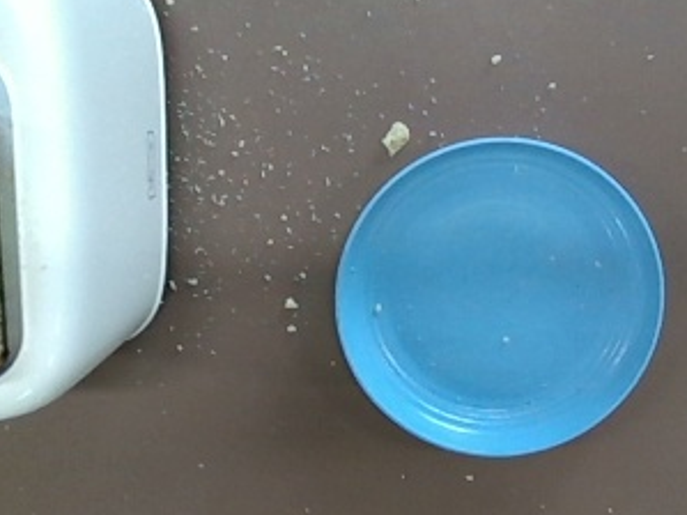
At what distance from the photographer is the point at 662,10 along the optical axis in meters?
0.512

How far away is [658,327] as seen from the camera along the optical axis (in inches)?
20.66

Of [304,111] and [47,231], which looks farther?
[304,111]

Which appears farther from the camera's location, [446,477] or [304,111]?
[446,477]

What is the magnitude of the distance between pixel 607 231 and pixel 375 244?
141 millimetres

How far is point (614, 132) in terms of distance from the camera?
528 mm

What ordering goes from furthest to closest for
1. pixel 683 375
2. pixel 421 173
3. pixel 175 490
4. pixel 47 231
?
1. pixel 175 490
2. pixel 683 375
3. pixel 421 173
4. pixel 47 231

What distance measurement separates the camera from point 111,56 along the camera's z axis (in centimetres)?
44.4

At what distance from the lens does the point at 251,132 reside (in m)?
0.544

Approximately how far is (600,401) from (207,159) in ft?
0.930

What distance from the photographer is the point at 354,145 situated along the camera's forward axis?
542 mm

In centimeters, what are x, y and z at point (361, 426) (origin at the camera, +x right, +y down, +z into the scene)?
(1.3, 11.0, 57.8)

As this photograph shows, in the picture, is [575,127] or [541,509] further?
[541,509]

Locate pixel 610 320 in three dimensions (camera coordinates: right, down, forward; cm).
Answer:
(16.7, 3.9, 54.2)

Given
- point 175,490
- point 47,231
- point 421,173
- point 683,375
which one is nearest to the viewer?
point 47,231

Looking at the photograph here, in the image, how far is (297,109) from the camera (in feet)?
1.769

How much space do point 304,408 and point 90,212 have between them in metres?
0.216

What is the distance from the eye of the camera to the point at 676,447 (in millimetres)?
566

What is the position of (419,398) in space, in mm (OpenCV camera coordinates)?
(49, 89, 560)

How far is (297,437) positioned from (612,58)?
309mm

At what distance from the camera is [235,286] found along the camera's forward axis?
56.4 cm

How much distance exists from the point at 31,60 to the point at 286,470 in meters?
0.314

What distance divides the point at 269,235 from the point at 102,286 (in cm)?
13.7
